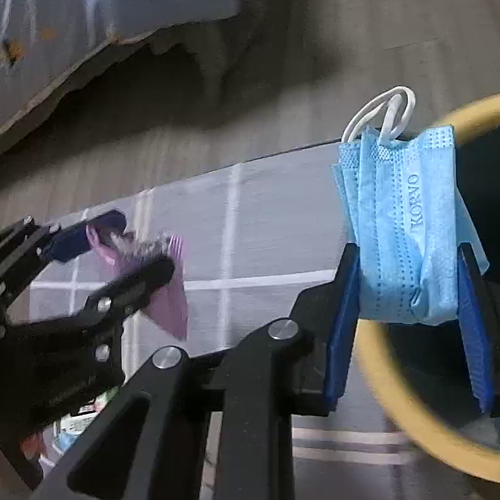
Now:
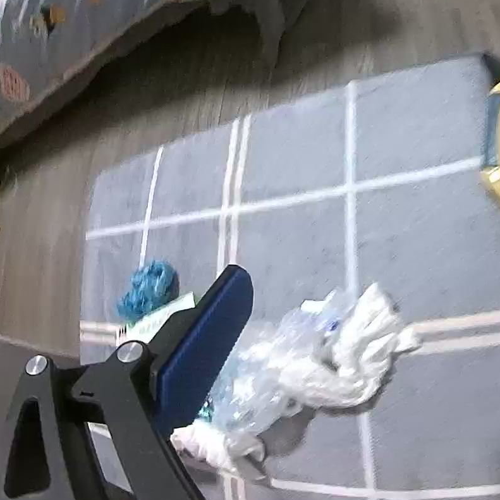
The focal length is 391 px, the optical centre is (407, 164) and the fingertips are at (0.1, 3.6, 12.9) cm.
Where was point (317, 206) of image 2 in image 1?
[197, 298]
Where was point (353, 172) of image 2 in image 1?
[230, 267]
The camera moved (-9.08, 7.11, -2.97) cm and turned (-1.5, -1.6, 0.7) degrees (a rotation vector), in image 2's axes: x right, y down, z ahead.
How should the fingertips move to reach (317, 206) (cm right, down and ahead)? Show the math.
Same point in image 1: (197, 298)
Lens distortion: too large to triangulate
Depth by eye: about 31.7 cm
Right of the camera: about -7.5 cm
Down from the camera: about 3.5 cm
Offset = (right, down, depth) - fingertips = (-7.5, 3.5, 31.7) - (0.1, 3.6, 12.9) = (-7.6, -0.1, 18.8) cm
Between the fingers? no
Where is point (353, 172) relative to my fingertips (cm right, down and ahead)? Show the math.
Same point in image 1: (230, 267)
Lens distortion: too large to triangulate
Depth by eye: about 32.2 cm
Right of the camera = (x - centre x) * depth / focal length = (353 - 407) * 32.2 / 391 = -4.4 cm
Down from the camera = (y - centre y) * depth / focal length = (172 - 164) * 32.2 / 391 = 0.7 cm
Offset = (right, down, depth) - fingertips = (-4.4, 0.7, 32.2) - (0.1, 3.6, 12.9) = (-4.5, -2.9, 19.3) cm
Between the fingers? no
